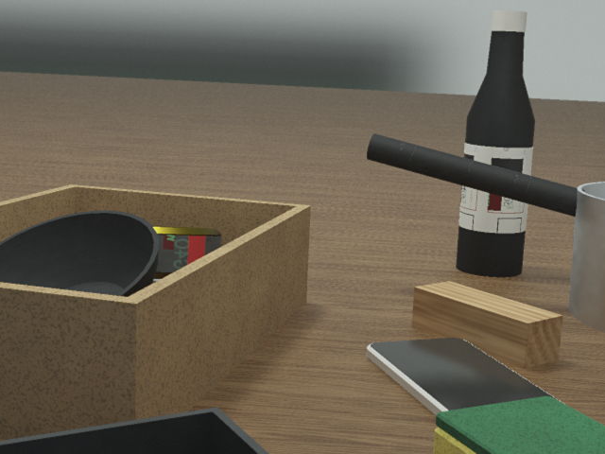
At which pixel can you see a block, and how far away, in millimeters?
(488,323), 600 millimeters

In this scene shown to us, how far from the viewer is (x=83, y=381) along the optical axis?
1.417 ft

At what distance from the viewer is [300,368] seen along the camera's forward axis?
1.854ft

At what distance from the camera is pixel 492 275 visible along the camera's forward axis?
822 mm

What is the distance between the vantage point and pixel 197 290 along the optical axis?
1.603 feet

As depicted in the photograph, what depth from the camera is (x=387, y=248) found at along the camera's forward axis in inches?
36.45

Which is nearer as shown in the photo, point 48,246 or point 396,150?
point 48,246

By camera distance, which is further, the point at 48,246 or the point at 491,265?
the point at 491,265

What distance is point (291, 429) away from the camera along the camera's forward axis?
0.473 metres

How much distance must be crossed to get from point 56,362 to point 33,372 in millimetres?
13

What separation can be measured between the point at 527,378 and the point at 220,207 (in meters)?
0.271

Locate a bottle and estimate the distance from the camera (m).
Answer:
[501,146], 0.800 m

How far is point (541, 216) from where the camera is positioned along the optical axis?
1158 mm

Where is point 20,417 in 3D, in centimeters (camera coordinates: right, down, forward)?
(-13.4, 9.0, 44.4)

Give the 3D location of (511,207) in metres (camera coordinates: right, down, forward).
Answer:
(0.183, -0.017, 0.812)

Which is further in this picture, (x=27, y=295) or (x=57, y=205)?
(x=57, y=205)

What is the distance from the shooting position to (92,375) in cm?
43.0

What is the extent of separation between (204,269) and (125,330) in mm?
84

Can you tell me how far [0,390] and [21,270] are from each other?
0.154m
